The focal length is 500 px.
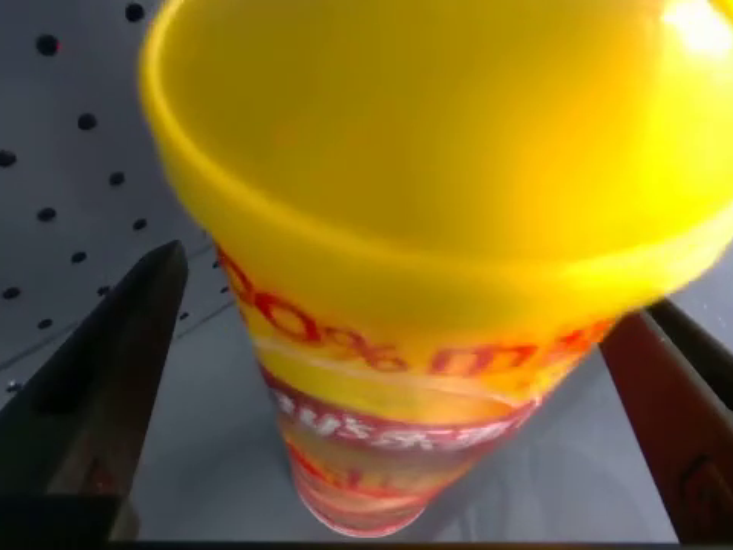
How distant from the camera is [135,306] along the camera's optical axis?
0.093m

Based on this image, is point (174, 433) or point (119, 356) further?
point (174, 433)

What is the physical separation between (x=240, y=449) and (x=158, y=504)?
4.2 centimetres

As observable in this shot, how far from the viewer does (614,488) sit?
0.733ft

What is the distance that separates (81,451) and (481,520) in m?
0.190

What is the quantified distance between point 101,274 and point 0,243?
43 mm

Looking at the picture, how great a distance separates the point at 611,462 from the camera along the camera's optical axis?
230 millimetres

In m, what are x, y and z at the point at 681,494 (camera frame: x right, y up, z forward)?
(0.056, -0.039, 0.089)

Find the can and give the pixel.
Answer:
(471, 229)

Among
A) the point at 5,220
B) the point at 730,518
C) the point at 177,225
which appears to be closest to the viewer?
the point at 730,518

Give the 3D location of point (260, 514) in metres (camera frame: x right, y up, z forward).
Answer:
(-0.047, -0.105, 0.213)

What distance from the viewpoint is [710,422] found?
81 mm

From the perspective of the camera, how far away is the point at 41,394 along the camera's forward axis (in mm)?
74

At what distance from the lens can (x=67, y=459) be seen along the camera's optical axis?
0.214 feet

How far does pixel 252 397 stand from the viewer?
9.59 inches

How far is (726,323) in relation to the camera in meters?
0.276

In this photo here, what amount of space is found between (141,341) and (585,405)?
22.2 centimetres
